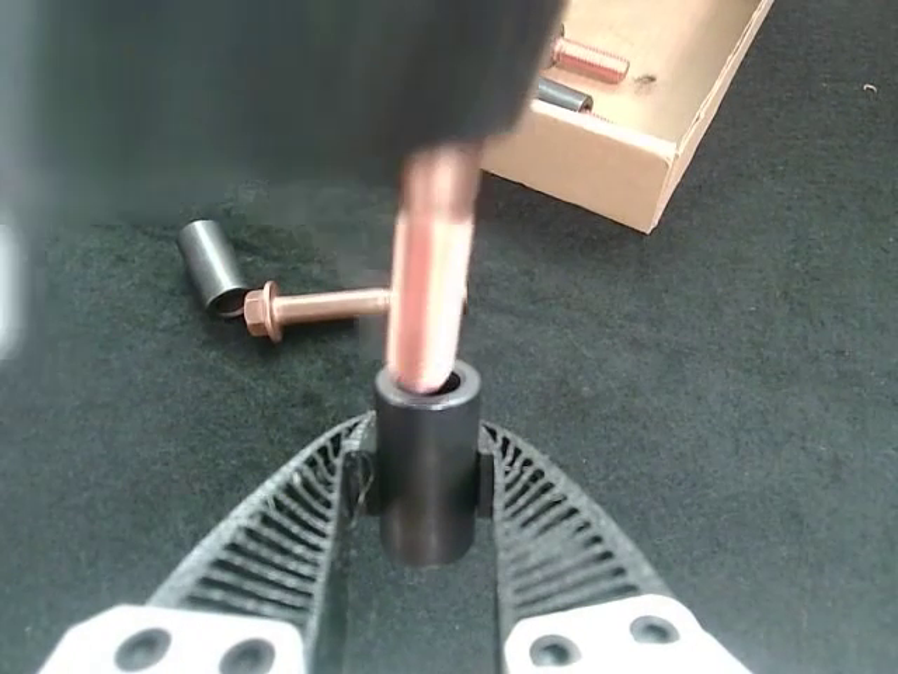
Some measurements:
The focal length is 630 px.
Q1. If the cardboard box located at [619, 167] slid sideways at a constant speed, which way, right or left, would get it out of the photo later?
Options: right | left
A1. left

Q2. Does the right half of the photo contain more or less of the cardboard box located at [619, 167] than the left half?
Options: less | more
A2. more

